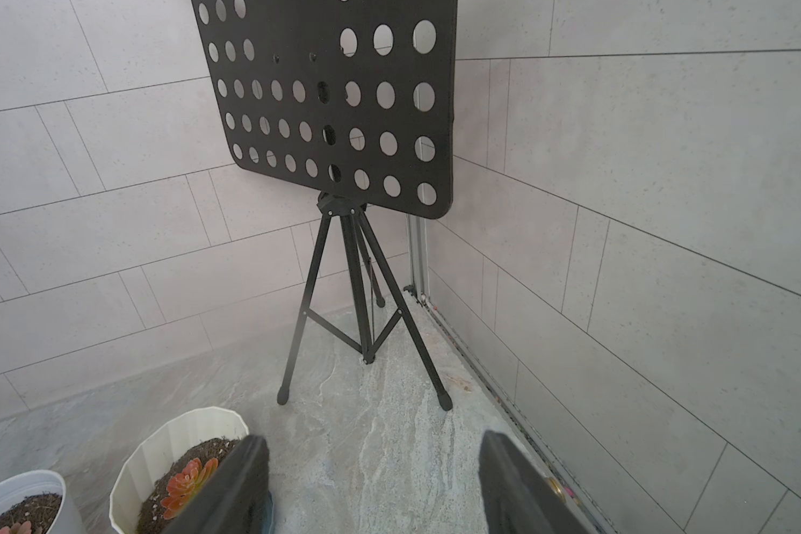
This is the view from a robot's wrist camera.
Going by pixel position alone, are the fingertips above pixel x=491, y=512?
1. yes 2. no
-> 1
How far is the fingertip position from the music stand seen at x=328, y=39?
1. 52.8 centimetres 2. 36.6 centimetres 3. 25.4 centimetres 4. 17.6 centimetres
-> 2
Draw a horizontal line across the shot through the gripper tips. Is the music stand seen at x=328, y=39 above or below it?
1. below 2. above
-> 2
